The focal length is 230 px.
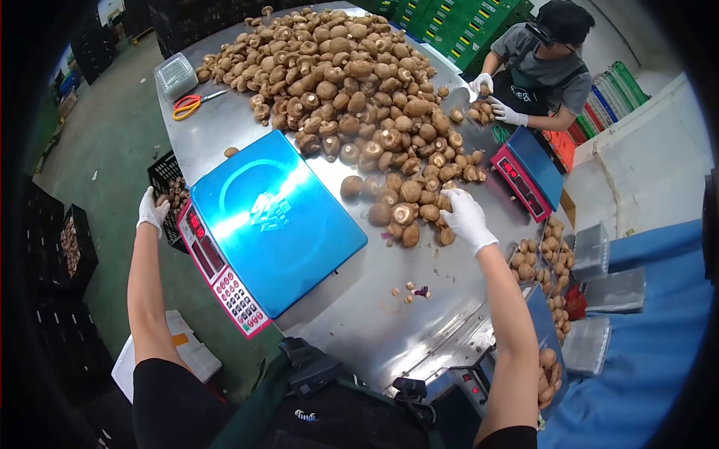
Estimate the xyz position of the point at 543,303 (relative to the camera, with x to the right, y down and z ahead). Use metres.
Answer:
(0.427, 0.191, 0.423)

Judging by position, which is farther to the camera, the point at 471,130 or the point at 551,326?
the point at 471,130

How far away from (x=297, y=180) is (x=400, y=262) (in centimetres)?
29.4

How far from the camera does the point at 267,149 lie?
0.398 m

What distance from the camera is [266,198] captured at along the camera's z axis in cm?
37.2

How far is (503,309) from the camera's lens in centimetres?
29.0

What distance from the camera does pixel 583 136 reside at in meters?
1.470

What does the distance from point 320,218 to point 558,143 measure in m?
1.738

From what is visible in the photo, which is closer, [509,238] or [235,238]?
[235,238]

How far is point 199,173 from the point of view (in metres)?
0.431

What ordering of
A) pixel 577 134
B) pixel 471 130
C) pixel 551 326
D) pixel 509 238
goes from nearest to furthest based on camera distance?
pixel 551 326 < pixel 509 238 < pixel 471 130 < pixel 577 134

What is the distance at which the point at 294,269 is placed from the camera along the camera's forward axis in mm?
359

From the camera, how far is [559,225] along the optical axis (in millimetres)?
674

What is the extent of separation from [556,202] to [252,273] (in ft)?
2.945

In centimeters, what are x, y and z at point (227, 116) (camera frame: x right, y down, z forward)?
(-40.8, -31.5, 50.8)

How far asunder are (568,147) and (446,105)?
1308 mm

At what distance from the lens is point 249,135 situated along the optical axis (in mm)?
510

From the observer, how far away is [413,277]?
0.525 meters

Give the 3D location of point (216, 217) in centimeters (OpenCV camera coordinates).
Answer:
(-27.2, -1.6, 34.0)

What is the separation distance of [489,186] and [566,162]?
118.1cm

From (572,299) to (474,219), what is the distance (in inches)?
29.66

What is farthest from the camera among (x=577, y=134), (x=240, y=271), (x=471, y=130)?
(x=577, y=134)
